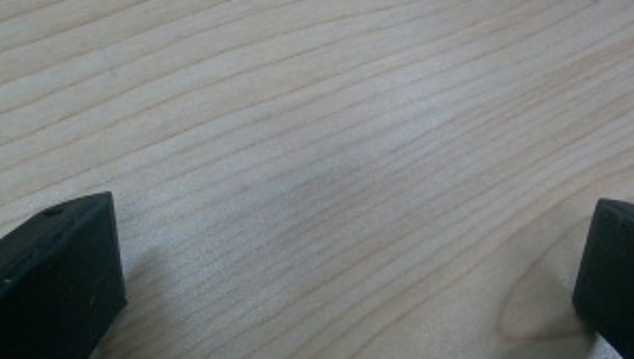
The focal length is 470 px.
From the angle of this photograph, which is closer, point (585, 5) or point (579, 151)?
point (579, 151)

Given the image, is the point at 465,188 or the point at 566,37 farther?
the point at 566,37

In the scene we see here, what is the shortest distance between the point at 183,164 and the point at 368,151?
4.4 cm

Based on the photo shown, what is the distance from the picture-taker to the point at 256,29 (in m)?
0.130

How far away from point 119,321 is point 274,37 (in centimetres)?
8.2

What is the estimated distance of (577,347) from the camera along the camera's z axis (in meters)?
0.095

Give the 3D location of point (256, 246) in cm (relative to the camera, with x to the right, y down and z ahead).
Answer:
(-1.3, 1.5, 10.2)

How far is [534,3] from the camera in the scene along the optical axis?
13.7 cm

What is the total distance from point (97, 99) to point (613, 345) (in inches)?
4.84

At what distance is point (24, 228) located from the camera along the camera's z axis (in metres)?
0.071

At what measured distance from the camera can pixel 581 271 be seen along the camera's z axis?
90 mm

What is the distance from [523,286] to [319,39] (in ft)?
0.264

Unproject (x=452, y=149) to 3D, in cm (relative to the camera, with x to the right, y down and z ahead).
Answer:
(3.3, -0.7, 11.5)

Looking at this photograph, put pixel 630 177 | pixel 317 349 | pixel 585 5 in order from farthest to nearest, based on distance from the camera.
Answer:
pixel 585 5 > pixel 630 177 > pixel 317 349

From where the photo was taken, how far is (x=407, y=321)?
0.096 meters

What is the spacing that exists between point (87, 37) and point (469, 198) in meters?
0.109

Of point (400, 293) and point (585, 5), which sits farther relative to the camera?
point (585, 5)

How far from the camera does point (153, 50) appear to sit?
0.126 metres

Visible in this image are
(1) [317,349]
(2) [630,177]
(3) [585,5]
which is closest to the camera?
(1) [317,349]

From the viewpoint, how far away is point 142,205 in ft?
0.347

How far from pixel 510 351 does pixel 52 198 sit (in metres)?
0.106

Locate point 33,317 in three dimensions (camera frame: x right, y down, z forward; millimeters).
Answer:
(-39, 19, 62)

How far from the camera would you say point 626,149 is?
116 millimetres
